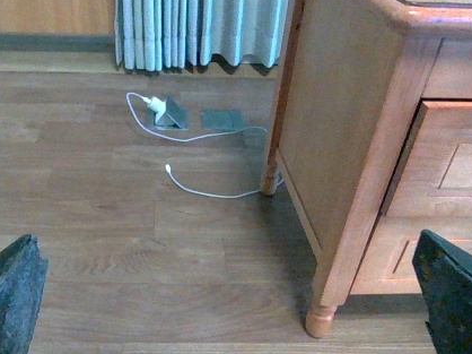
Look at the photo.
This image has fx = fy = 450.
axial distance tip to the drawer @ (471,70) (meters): 0.339
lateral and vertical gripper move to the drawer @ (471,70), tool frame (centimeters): 27.3 right and 7.2 down
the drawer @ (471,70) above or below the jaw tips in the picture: above
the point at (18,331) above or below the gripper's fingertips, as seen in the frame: below
